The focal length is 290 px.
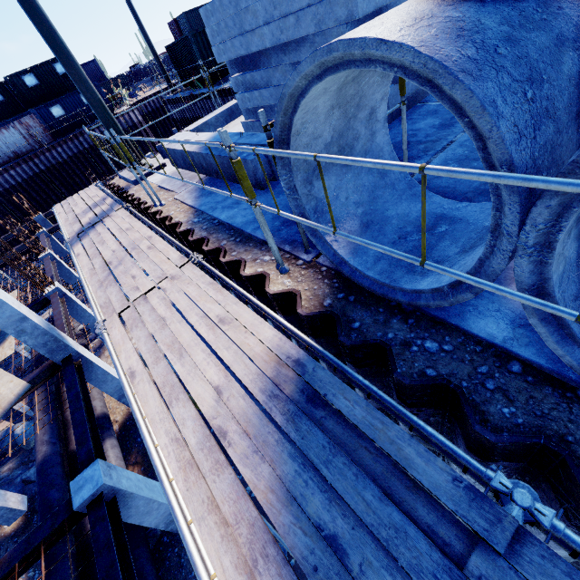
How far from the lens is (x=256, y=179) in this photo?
458 cm

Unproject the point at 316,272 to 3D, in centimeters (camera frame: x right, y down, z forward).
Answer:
(27, -18, 293)

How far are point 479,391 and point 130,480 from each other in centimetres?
736

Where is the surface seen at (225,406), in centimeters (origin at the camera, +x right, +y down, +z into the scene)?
(-52, 93, 231)

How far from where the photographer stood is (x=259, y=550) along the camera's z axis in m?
1.61

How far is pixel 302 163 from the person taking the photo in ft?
7.63

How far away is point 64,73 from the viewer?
2705 cm

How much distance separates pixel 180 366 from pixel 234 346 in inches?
21.7

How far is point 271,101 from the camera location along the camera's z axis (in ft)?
20.0

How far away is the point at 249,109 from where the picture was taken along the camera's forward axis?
6793 mm

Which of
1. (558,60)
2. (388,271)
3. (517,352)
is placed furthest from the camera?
(388,271)

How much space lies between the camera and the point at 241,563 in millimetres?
1621

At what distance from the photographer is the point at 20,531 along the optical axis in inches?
397

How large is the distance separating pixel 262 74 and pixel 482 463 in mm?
6977

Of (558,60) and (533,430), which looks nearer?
(558,60)

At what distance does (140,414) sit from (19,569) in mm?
5840

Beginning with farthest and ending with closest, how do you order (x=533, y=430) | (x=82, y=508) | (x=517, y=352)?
(x=82, y=508)
(x=517, y=352)
(x=533, y=430)

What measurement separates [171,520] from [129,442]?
4638 millimetres

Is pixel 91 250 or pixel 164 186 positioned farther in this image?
pixel 164 186

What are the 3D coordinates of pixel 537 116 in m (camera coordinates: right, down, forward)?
(1.01, -0.71, 1.18)

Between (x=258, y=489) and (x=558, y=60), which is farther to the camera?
(x=258, y=489)

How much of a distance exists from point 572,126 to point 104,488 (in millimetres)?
7892

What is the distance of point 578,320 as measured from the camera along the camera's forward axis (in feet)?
3.46
